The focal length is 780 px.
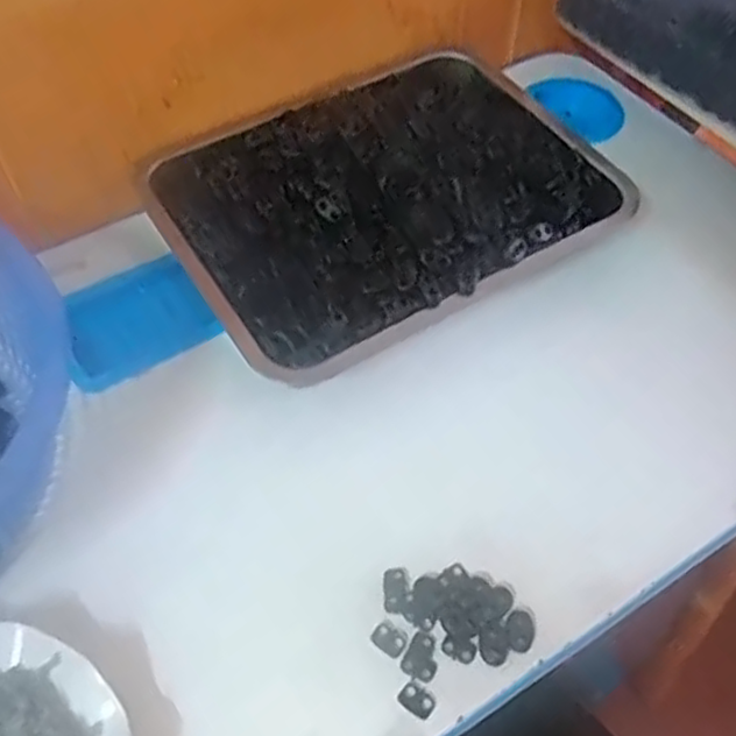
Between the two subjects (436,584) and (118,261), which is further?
(118,261)

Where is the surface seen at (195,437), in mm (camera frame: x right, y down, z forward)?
(-120, 48, 539)

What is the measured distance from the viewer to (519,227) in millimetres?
534

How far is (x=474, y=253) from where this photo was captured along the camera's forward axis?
516mm

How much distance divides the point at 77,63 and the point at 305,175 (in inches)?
6.75

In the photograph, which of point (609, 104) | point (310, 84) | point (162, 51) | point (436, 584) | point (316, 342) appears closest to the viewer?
point (436, 584)

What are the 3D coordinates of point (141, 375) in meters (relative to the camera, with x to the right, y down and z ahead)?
(-0.156, 0.005, 0.533)

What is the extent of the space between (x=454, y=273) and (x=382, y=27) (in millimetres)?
247

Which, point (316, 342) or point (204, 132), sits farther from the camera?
point (204, 132)

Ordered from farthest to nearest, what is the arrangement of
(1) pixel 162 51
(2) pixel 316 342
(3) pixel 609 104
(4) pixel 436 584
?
(3) pixel 609 104
(1) pixel 162 51
(2) pixel 316 342
(4) pixel 436 584

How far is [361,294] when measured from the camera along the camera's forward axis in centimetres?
50.3

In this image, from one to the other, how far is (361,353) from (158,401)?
14.9 cm

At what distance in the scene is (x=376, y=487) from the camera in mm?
586

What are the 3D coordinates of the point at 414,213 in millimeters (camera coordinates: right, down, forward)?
(31, -104, 523)

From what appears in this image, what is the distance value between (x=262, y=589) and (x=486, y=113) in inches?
15.13

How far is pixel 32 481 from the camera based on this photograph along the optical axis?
0.466m

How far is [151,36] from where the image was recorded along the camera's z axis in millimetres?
541

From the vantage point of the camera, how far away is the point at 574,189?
567 mm

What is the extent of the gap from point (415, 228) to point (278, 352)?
124 millimetres

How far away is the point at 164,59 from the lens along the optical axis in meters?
0.553

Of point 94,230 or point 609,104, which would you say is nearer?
point 94,230

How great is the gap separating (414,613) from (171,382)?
233 millimetres

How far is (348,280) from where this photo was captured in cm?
51.2
